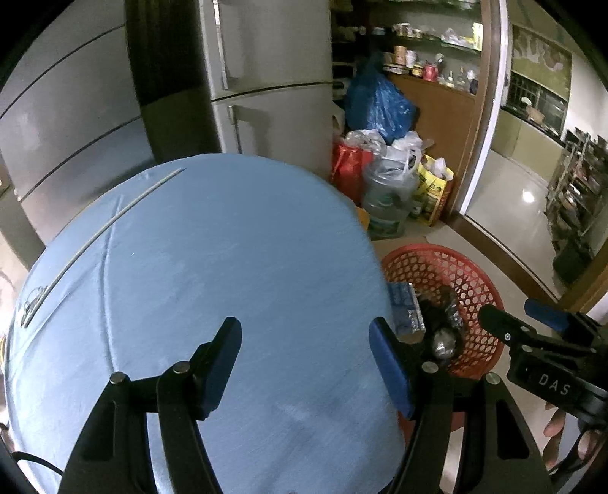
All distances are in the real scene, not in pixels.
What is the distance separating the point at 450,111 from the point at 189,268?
1.32m

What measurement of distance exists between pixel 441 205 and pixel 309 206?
1.08 m

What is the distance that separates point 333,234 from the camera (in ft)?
1.03

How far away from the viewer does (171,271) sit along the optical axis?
0.28 m

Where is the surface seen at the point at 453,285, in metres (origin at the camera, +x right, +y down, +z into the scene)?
(0.284, 0.048, 0.372)

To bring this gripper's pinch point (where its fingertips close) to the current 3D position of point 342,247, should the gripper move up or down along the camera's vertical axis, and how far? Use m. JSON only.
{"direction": "up", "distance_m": 0.050}

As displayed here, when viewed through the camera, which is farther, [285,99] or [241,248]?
[285,99]

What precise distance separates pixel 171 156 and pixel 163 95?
15.99 inches

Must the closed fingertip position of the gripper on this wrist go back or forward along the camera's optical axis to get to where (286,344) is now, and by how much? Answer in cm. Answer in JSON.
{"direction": "forward", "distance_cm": 8.5}

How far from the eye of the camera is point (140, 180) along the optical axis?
509mm

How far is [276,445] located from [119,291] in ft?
0.96

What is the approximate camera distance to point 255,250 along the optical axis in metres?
0.30

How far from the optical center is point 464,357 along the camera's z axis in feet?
0.99

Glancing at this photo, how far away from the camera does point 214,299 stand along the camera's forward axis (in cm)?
25.3

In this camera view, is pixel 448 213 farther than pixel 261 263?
Yes

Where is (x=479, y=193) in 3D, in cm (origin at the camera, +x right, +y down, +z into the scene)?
(149.9, -56.4, 150.7)

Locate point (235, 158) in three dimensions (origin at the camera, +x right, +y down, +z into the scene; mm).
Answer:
(-162, -245, 513)

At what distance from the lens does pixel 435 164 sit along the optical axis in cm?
106.9

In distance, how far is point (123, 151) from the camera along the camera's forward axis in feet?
1.69

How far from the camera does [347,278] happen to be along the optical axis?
26.4 centimetres

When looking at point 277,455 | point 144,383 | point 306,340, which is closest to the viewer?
point 144,383

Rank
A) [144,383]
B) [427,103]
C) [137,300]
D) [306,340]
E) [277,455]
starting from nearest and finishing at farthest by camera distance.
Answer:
[144,383]
[277,455]
[306,340]
[137,300]
[427,103]

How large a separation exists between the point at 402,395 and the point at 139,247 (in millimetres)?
405

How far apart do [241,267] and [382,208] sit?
2.835ft

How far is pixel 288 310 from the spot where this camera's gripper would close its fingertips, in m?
0.11

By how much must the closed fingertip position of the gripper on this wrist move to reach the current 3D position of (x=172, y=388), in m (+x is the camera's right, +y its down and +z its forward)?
(-0.043, 0.008, -0.071)
